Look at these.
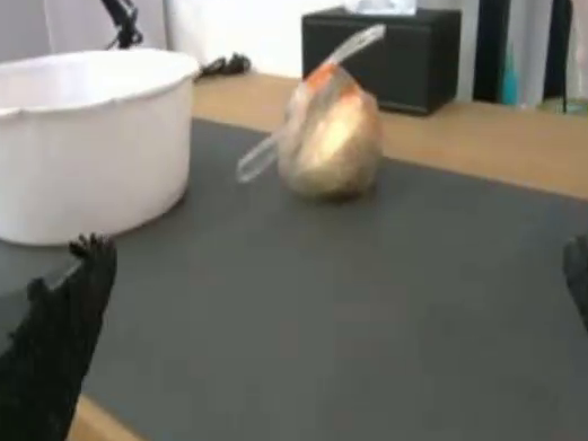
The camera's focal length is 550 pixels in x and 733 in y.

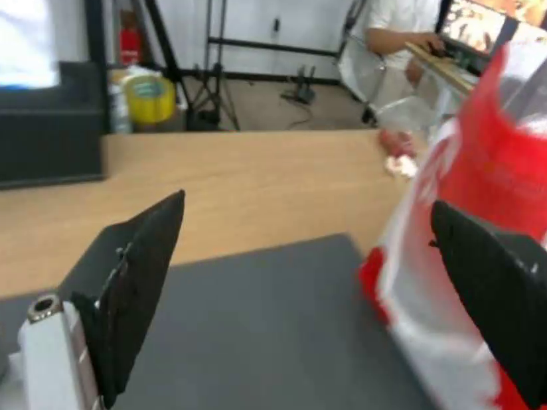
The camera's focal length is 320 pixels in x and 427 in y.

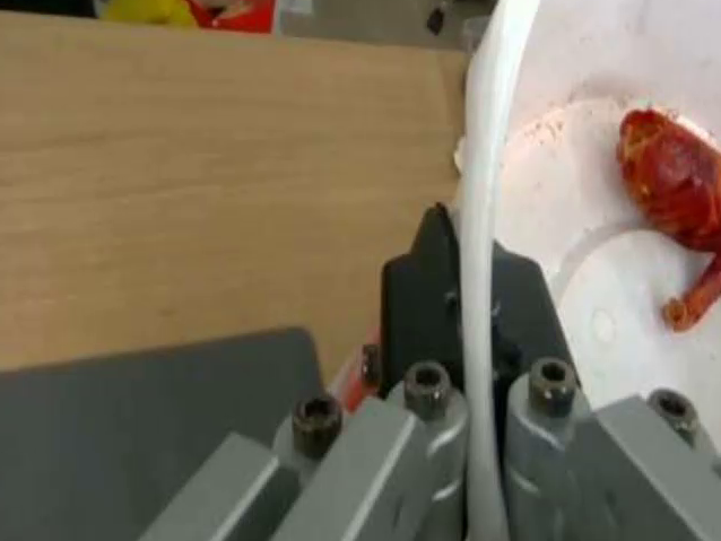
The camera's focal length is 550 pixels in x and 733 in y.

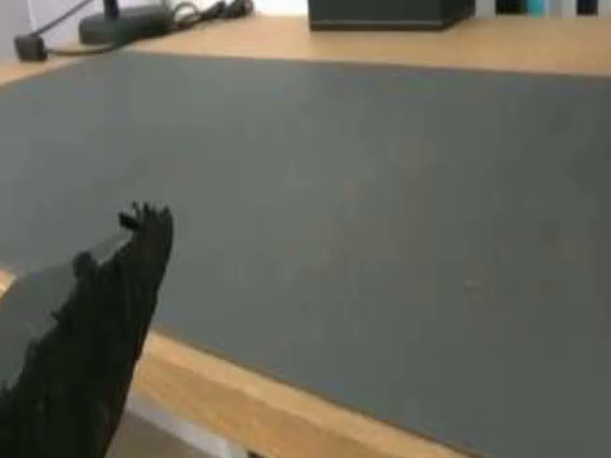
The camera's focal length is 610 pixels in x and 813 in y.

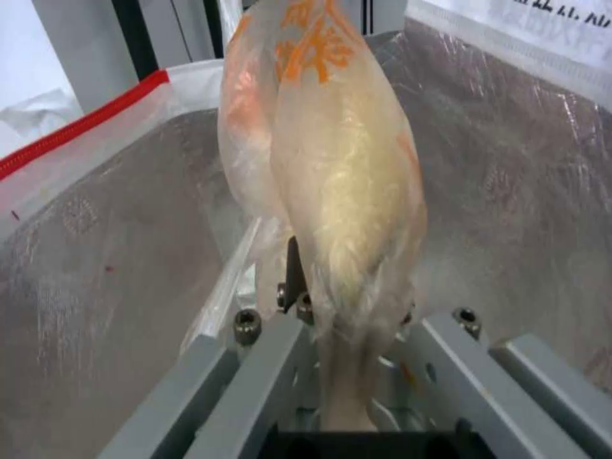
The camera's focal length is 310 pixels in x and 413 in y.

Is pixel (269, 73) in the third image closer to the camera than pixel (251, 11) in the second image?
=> Yes.
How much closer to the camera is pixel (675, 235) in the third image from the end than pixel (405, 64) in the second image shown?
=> 160.4 cm.
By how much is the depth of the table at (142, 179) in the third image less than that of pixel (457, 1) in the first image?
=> 50.8 cm.
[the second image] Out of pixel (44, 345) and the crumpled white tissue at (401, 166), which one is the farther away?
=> The crumpled white tissue at (401, 166).
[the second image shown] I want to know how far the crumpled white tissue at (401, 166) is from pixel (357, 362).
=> About 44.8 cm.
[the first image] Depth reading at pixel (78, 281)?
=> About 11.1 cm.
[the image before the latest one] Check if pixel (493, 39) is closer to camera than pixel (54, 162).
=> No.
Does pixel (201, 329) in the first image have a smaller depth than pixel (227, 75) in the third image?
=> Yes.
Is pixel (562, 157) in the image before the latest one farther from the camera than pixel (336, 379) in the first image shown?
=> Yes.
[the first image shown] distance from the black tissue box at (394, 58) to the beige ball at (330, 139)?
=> About 29.2 cm.
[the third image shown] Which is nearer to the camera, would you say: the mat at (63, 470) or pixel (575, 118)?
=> Pixel (575, 118).
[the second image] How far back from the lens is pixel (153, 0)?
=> About 198.0 cm.
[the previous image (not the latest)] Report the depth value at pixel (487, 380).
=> About 24.5 cm.
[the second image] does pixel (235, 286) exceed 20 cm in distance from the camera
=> Yes.
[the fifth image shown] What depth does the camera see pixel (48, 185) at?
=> About 20.8 cm.
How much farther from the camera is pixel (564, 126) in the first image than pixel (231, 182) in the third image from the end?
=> 19.8 cm.
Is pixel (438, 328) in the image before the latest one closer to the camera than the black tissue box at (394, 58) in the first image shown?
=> Yes.
